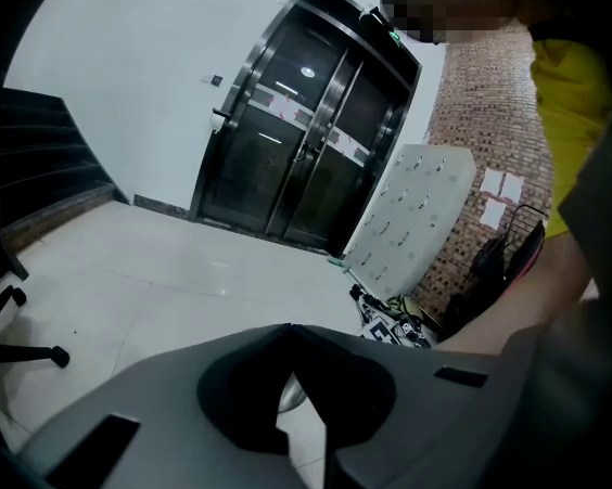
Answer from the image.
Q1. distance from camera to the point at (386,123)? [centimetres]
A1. Approximately 178.5 centimetres.

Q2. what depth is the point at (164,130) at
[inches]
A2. Depth: 35.4 inches.

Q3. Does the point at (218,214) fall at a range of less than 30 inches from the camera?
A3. no

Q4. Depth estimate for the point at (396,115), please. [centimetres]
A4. Roughly 170.3 centimetres.

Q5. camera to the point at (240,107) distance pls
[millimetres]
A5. It's roughly 1184 millimetres from the lens.

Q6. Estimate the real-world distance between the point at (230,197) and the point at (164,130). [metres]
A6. Roughly 0.871 metres in a straight line.

